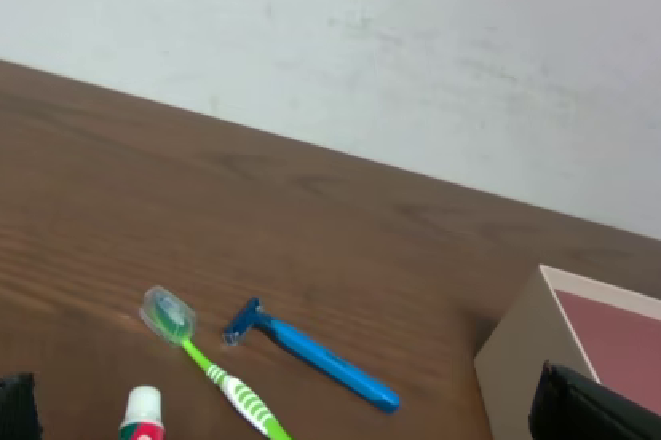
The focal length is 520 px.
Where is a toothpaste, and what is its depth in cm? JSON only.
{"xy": [141, 429], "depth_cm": 24.0}
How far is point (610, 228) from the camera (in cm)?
65.8
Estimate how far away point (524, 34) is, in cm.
54.6
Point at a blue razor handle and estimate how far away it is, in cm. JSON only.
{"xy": [297, 345], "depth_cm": 32.5}
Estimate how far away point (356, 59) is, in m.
0.570
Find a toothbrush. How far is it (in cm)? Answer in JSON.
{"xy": [170, 318], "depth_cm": 31.4}
